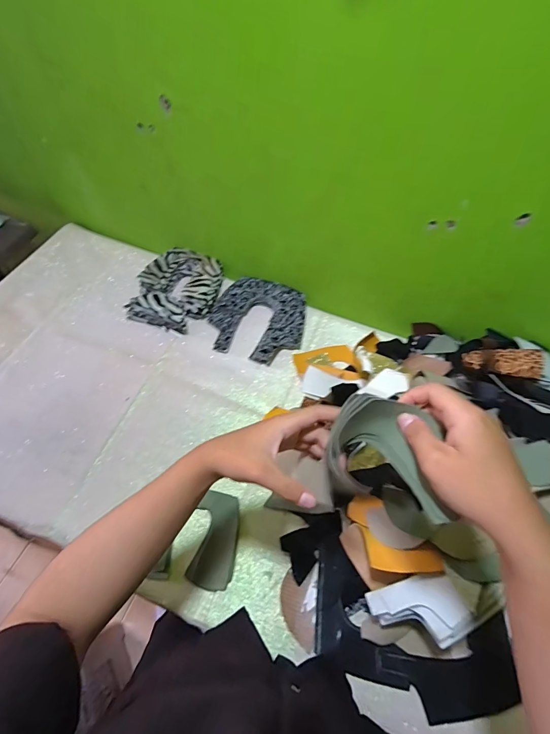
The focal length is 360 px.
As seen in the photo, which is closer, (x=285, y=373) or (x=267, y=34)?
(x=267, y=34)

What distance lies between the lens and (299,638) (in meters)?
0.49

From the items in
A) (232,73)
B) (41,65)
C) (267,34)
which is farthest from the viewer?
(41,65)

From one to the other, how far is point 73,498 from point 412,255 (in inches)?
27.28

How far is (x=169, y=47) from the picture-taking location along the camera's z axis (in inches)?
20.02

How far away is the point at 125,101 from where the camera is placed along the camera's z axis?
58.7 cm

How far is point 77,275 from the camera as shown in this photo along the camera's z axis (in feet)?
2.65

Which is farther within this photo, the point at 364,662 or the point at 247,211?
the point at 247,211

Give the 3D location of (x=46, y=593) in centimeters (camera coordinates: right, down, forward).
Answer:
(-18.6, 18.5, 29.2)

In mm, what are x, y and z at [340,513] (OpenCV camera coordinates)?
(105, 234, 571)

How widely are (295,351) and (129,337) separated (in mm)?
342

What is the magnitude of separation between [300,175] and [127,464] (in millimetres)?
569

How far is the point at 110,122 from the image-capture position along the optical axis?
62.8cm

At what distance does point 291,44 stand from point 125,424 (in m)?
0.62

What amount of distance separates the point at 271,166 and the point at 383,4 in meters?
0.27

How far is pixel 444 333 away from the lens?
0.70m

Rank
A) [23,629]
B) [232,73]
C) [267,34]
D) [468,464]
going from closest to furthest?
[468,464], [23,629], [267,34], [232,73]

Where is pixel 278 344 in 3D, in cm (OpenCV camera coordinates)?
(0.7, -4.5, 70.5)

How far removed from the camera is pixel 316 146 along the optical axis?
54.9 centimetres

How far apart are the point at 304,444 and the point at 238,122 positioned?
0.52 meters

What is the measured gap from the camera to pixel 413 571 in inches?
17.32

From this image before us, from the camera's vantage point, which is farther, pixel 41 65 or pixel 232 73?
pixel 41 65

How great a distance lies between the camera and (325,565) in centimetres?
52.9
